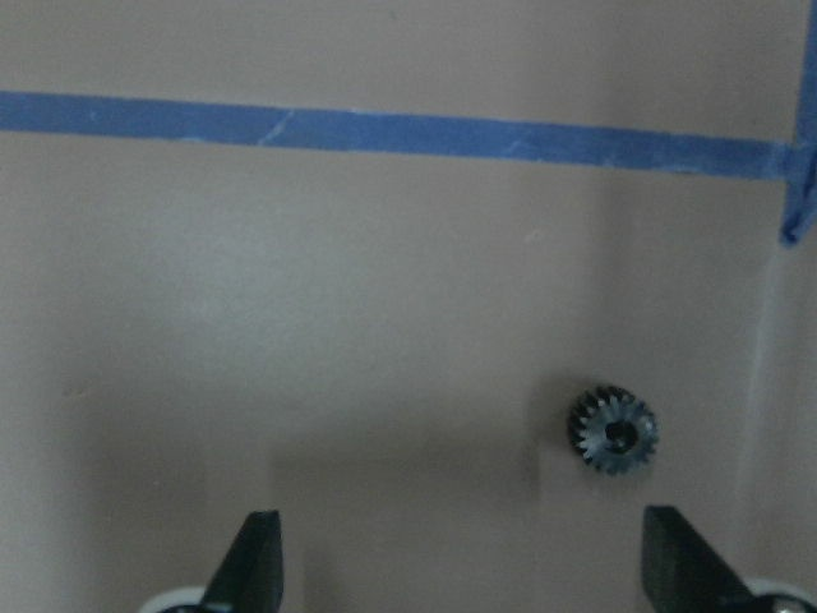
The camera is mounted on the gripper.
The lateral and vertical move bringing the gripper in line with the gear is 1.6 in right and 1.1 in up.
